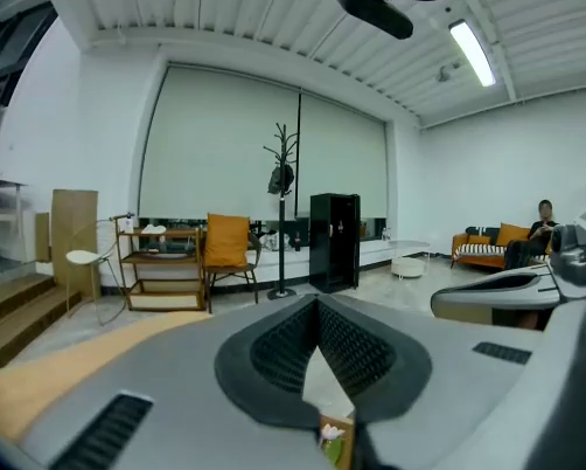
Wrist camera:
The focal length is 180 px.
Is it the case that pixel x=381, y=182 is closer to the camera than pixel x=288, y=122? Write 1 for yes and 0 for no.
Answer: 0
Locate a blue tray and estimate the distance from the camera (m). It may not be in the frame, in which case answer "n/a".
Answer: n/a
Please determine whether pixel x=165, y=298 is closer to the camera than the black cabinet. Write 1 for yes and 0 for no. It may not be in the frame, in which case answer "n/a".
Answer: 1
